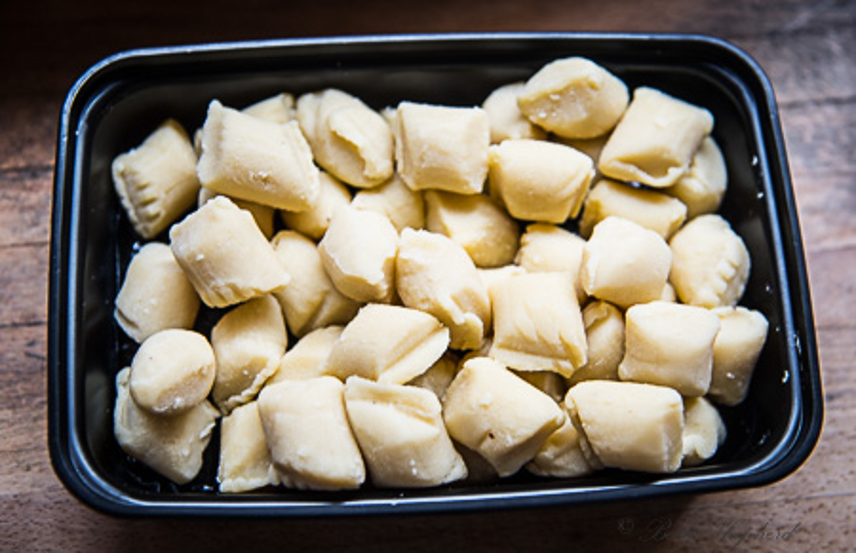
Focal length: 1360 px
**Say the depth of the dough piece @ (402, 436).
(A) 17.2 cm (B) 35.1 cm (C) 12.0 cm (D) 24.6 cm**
(B)

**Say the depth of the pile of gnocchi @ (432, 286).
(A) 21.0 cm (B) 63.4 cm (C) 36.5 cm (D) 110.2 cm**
(C)

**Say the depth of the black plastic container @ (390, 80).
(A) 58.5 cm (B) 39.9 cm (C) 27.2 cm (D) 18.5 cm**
(B)

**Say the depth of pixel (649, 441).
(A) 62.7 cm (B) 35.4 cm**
(B)

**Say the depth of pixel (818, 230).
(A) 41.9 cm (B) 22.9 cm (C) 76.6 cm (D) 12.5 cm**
(A)

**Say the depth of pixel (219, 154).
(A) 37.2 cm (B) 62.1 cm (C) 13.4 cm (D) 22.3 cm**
(A)

